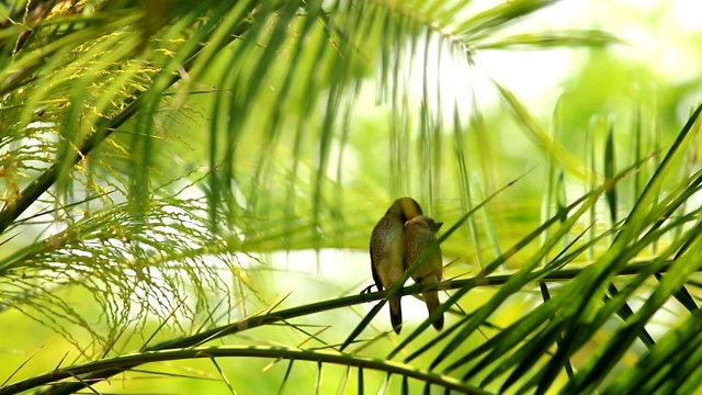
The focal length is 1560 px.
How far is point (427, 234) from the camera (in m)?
1.22
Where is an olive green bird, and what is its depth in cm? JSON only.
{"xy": [392, 251], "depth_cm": 123.9}
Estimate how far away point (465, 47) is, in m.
1.03
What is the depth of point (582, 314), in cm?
83.5
